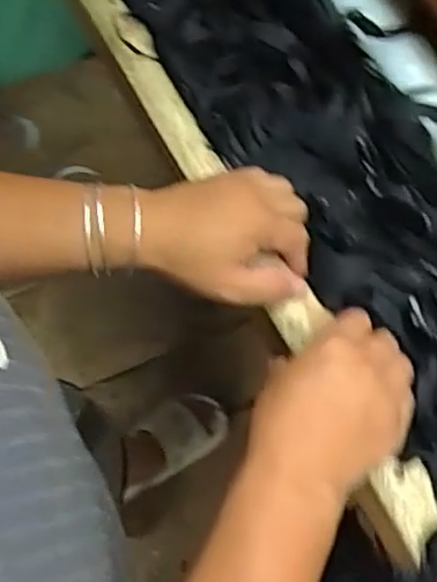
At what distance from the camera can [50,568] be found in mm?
288

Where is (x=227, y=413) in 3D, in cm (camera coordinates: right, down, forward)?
(1.7, 22.2, 134.9)

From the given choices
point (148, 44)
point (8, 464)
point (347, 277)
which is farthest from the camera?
point (148, 44)

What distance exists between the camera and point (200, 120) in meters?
0.561

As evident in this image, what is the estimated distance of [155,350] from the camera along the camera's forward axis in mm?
1414

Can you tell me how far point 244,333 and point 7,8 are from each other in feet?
2.690

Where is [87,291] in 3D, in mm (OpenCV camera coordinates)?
(-263, -2, 1455)

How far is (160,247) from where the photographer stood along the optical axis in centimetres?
46.1

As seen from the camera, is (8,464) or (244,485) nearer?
(8,464)

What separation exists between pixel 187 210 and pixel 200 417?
915 mm

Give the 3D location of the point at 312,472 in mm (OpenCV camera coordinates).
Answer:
(52, 99, 406)

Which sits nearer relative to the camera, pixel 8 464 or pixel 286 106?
pixel 8 464

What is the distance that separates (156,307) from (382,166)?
947mm

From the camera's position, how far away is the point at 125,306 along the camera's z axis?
4.749 feet

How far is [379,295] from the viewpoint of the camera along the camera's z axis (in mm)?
513

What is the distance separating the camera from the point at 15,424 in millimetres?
312

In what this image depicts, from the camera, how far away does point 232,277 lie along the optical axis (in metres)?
0.463

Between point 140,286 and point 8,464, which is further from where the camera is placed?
point 140,286

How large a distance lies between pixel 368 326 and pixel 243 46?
245 millimetres

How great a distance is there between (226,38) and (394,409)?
1.031ft

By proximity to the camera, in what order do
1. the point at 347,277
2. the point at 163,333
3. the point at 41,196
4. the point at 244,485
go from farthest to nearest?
the point at 163,333 > the point at 347,277 > the point at 41,196 > the point at 244,485

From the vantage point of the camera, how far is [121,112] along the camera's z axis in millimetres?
1514

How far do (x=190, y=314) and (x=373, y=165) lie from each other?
921mm
